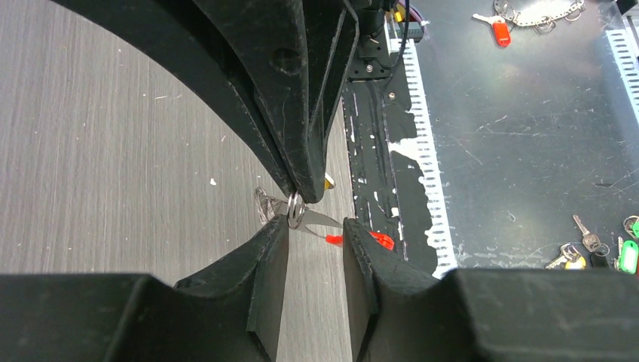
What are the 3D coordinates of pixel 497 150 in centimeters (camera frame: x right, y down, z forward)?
(26.6, -4.9, 48.2)

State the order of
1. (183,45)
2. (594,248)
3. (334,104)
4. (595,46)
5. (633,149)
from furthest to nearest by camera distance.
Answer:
(595,46) > (633,149) > (594,248) > (334,104) > (183,45)

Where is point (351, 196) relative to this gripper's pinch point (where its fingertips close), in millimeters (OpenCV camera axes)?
(47, 1, 305)

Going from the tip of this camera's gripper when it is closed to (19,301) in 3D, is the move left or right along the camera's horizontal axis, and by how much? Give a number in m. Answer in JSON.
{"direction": "left", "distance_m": 0.028}

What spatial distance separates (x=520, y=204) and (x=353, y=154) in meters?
0.249

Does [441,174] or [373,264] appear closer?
[373,264]

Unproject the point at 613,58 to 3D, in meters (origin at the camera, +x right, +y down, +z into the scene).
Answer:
(0.490, -0.208, 0.537)

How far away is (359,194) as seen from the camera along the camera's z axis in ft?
1.495

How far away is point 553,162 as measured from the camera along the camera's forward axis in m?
0.483

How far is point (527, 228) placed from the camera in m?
0.454

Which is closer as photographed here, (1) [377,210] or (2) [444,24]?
(1) [377,210]

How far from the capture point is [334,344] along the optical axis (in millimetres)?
405

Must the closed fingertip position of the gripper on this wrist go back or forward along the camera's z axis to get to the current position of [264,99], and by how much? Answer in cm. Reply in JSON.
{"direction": "back", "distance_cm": 5.1}

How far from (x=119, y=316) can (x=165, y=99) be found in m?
0.509

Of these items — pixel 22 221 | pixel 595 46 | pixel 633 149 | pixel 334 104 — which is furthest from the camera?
pixel 595 46

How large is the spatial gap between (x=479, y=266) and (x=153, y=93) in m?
0.523

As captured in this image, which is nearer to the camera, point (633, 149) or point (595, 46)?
point (633, 149)

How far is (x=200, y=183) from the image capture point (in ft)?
1.467

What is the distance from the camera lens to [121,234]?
16.70 inches

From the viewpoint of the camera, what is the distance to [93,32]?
498 mm

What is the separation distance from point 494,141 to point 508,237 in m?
0.142

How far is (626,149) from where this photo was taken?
0.495 meters

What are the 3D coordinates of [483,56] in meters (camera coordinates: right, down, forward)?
(0.267, -0.205, 0.524)

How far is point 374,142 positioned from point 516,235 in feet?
0.777

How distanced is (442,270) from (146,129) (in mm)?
455

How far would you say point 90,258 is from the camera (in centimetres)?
41.4

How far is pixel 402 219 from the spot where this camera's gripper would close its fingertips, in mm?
323
